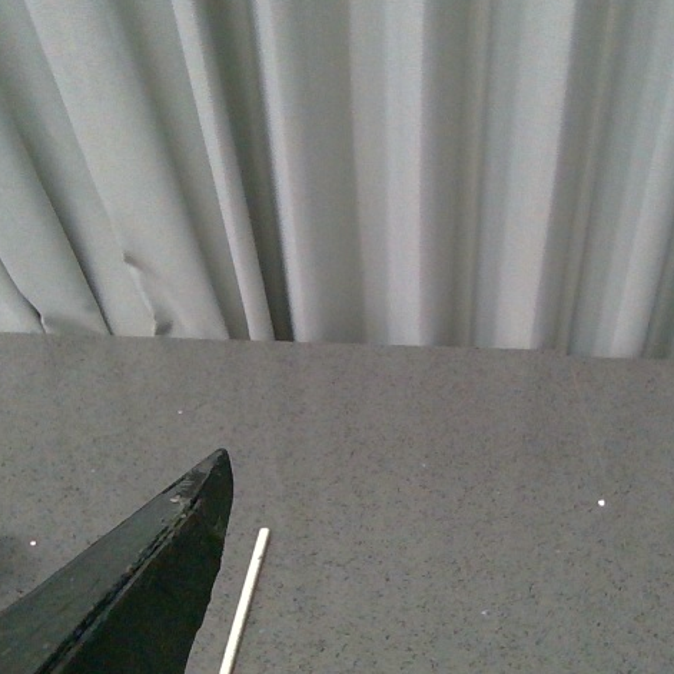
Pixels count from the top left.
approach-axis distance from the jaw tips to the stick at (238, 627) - 5.9 in
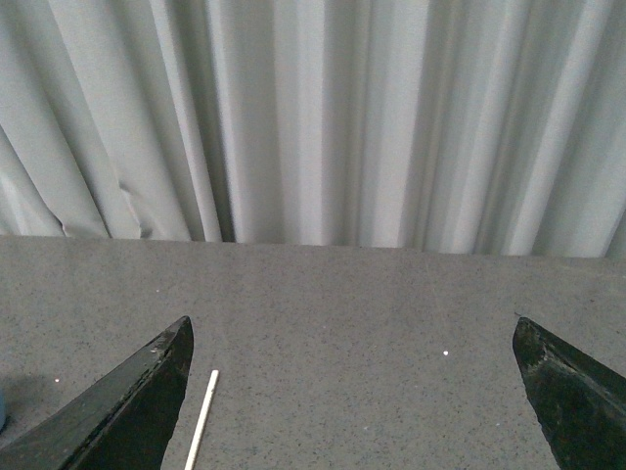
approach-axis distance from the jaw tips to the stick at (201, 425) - 6.5 in
